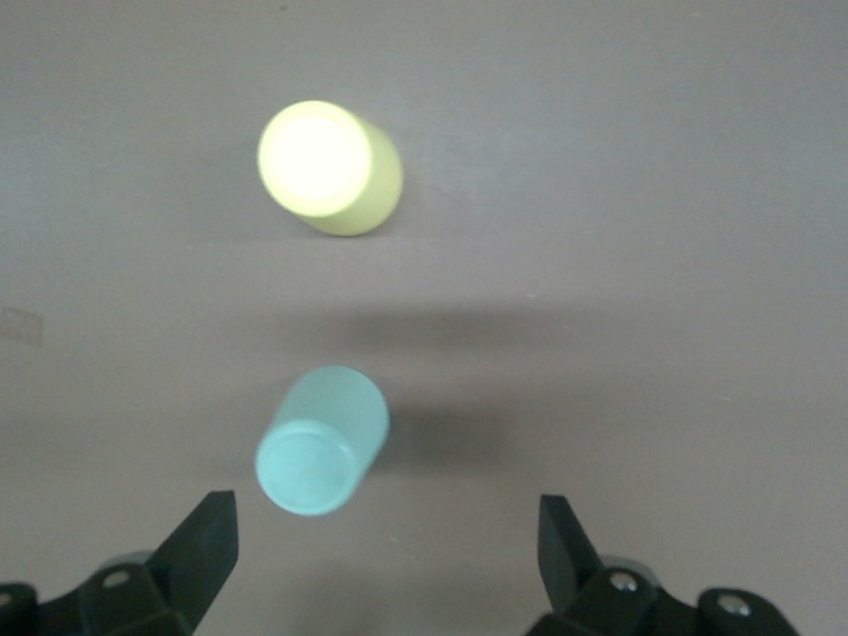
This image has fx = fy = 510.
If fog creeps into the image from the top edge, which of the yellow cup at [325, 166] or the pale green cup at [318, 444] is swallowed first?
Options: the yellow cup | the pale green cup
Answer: the yellow cup
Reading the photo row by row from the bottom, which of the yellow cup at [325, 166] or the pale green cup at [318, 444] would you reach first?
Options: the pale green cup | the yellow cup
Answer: the pale green cup
